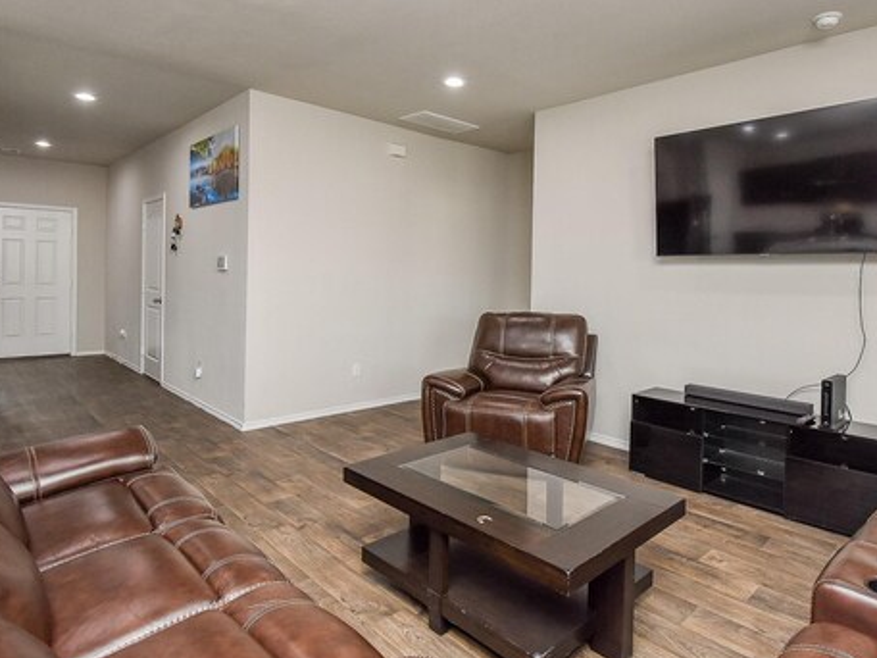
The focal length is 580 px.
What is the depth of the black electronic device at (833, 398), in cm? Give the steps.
Endpoints: (836, 374), (835, 430)
Physical size ≈ 29.5 cm
Size in pixels = sqrt((836 - 835)^2 + (430 - 374)^2) = 56 px
Depth = focal length * physical size / size in pixels = 580 * 29.5 / 56 = 305.5 cm
